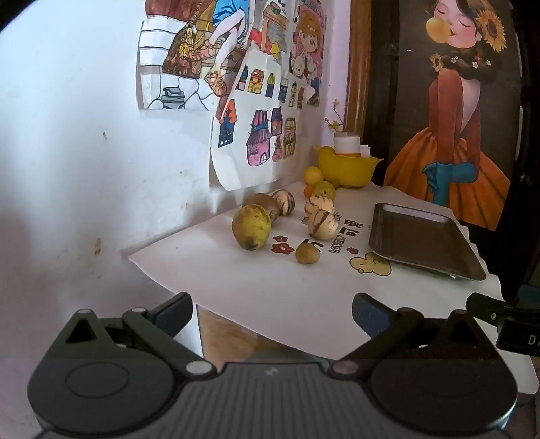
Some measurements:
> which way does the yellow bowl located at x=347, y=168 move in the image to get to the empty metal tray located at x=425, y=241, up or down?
down
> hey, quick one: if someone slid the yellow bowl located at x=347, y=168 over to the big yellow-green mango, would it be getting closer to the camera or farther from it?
closer
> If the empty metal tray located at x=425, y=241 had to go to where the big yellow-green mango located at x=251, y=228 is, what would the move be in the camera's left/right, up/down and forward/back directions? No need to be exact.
left 31 centimeters, up 2 centimeters, back 10 centimeters
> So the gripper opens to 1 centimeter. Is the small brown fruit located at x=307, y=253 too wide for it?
yes
